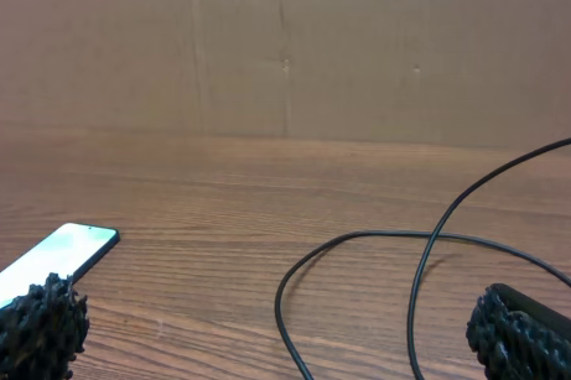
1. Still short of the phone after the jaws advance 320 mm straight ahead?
no
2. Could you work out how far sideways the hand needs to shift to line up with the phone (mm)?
left by 220 mm
